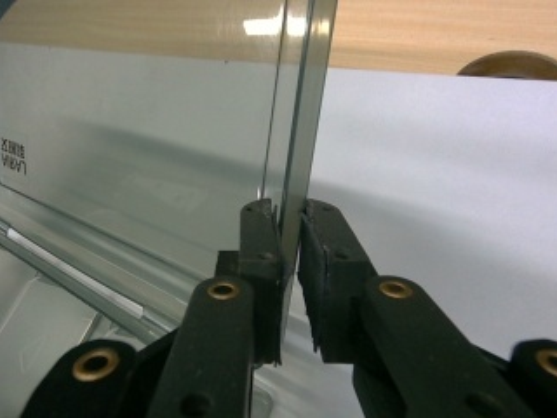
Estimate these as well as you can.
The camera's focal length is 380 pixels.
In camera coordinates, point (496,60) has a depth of 20 centimeters.
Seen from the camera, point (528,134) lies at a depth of 15 centimeters.
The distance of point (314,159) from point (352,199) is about 3 centimeters.
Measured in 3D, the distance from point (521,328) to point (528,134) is 7 centimeters.
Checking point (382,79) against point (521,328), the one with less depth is point (521,328).
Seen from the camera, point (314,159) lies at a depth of 18 centimeters.
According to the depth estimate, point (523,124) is 15 centimeters from the camera.
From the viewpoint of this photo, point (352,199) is 16 centimeters away.
